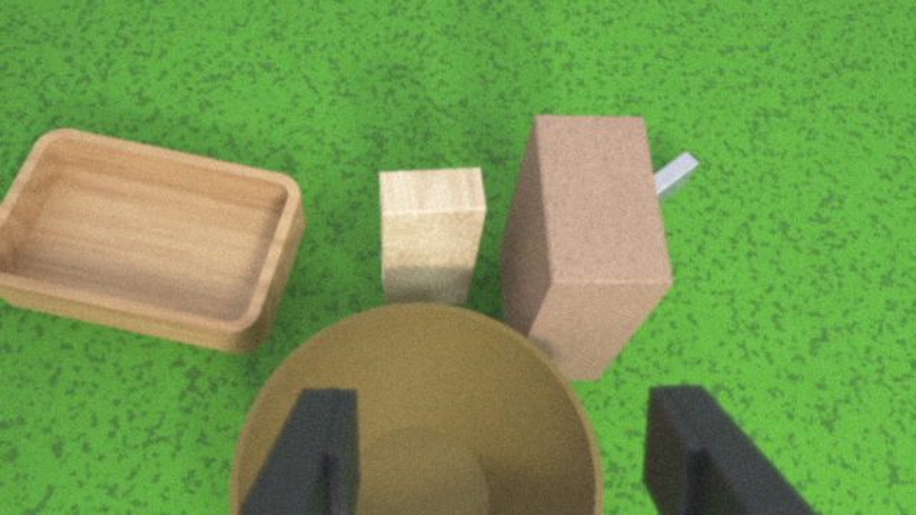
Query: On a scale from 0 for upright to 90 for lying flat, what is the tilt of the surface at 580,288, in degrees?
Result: About 3 degrees
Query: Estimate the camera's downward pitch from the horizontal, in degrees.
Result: About 63 degrees
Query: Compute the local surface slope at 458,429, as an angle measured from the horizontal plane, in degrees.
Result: About 51 degrees
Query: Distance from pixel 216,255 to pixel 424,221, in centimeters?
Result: About 11.4 cm
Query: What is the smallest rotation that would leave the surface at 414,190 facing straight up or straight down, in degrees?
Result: About 0 degrees
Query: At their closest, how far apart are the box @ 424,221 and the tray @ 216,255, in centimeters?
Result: About 3.9 cm
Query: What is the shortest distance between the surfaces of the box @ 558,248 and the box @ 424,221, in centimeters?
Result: About 1.6 cm
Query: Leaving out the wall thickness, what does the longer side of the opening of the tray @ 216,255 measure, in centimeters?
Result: About 10.6 cm
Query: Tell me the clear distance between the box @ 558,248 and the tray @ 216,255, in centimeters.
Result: About 8.8 cm
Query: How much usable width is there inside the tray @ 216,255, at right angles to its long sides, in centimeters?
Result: About 6.5 cm
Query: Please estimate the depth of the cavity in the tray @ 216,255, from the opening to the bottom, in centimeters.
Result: About 1.9 cm
